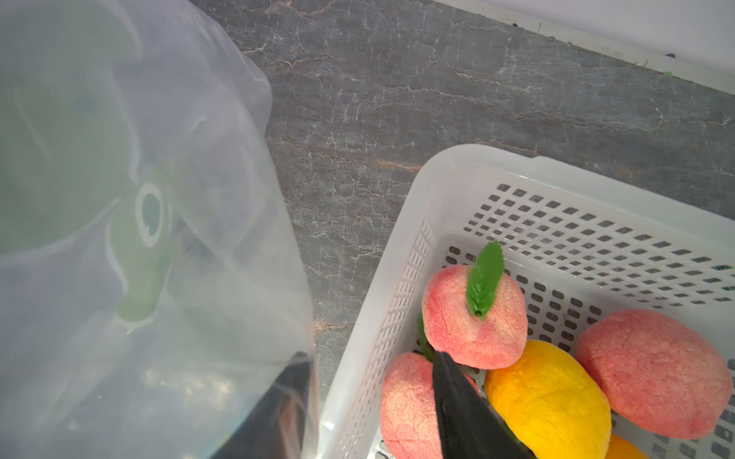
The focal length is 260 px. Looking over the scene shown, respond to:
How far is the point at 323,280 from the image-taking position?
10.18 inches

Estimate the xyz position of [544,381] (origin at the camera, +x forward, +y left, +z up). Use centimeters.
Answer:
(16.9, -11.5, -9.7)

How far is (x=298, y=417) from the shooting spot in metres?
0.085

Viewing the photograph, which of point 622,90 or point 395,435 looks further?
point 622,90

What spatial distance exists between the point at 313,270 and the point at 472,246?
0.159 meters

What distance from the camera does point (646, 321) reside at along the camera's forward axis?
0.176 meters

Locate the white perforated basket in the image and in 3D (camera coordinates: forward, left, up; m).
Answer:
(437, 171), at (0.159, -0.042, 0.030)

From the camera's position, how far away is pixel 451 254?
247mm

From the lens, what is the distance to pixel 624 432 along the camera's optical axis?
0.693ft

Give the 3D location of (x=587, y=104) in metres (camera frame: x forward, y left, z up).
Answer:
(0.263, -0.223, 0.112)

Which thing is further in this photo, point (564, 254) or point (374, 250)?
point (374, 250)

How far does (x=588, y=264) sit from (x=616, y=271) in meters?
0.017

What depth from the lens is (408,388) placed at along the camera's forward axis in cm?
17.3

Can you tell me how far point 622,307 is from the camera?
0.733ft

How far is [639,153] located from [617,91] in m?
0.064

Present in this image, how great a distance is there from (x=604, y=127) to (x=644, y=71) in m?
0.073

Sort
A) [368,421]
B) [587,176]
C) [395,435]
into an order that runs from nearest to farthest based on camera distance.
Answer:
[587,176] < [395,435] < [368,421]

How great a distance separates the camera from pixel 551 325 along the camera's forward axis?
228 millimetres
